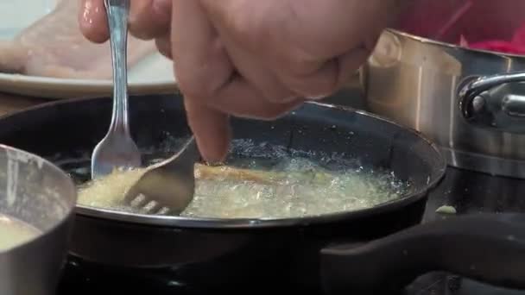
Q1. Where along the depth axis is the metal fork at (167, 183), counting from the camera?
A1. ~76.0 cm.

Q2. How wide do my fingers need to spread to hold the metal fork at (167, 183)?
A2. ~2.9 cm.

